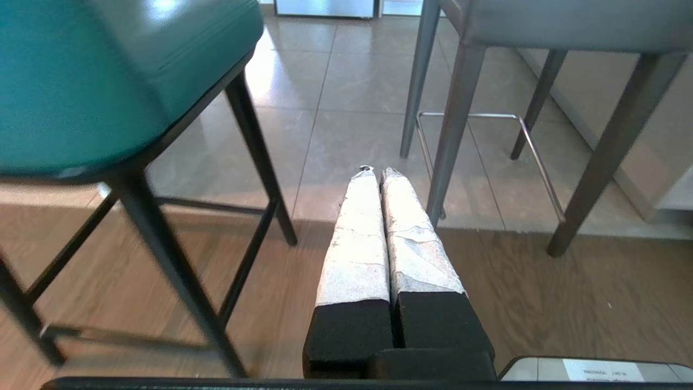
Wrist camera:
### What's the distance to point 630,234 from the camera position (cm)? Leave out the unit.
97.8

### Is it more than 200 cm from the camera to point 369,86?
no

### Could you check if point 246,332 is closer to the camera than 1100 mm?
yes

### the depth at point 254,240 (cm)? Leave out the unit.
70.3

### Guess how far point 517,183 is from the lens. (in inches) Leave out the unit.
44.3

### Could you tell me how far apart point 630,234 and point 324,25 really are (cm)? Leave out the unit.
189.0

